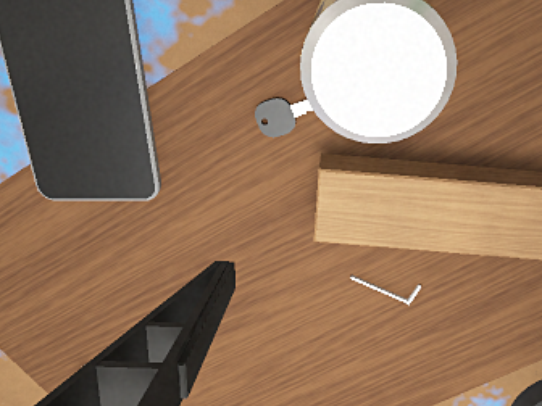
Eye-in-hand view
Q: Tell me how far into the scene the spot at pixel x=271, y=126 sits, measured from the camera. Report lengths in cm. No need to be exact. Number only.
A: 34
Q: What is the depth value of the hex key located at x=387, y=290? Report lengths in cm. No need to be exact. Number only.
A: 38
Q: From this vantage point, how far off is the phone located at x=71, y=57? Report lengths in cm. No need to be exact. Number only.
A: 34
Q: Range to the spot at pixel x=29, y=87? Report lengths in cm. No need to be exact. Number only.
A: 35
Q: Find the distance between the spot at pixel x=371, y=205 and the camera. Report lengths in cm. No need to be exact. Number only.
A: 33
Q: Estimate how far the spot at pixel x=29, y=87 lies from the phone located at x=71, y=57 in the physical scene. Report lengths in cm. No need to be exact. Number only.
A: 3
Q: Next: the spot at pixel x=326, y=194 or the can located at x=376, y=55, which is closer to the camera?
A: can located at x=376, y=55
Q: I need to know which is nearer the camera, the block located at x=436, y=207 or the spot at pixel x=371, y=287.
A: block located at x=436, y=207
